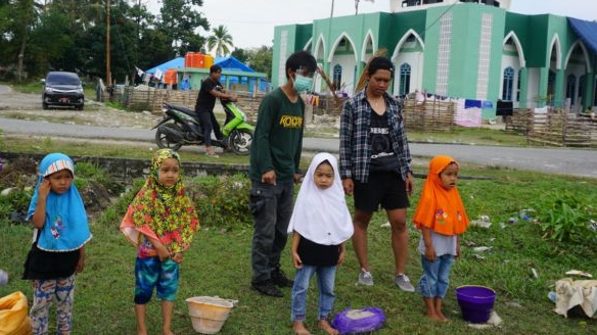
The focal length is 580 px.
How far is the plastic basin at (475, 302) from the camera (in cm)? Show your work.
Endpoints: (455, 295), (496, 295)
True size ≈ 28.6 cm
Size in pixels = 496 - 455 = 41 px
Distance from the camera = focal length * true size / size in pixels = 580 * 28.6 / 41 = 404.6 cm
